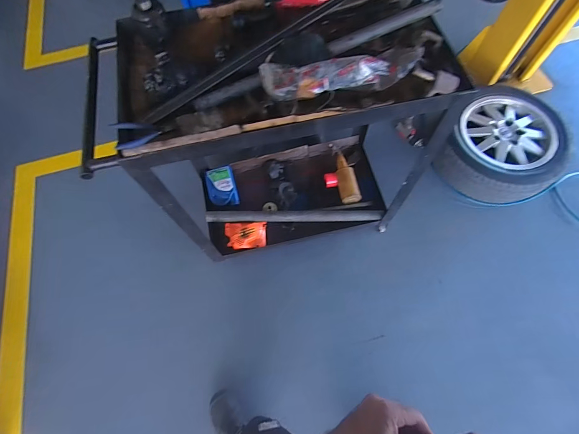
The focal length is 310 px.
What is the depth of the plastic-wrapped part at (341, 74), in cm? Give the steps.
Edge pixels: (259, 74), (422, 55)
True size ~ 38.0 cm
Size in the image = sqrt((422 - 259)**2 + (74 - 55)**2) = 164 px
Depth = focal length * true size / size in the image = 310 * 38.0 / 164 = 71.8 cm
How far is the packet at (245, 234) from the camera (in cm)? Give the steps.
Edge pixels: (224, 234), (266, 233)
True size ~ 18.0 cm
Size in the image = sqrt((266 - 224)**2 + (234 - 233)**2) = 42 px
Depth = focal length * true size / size in the image = 310 * 18.0 / 42 = 132.9 cm
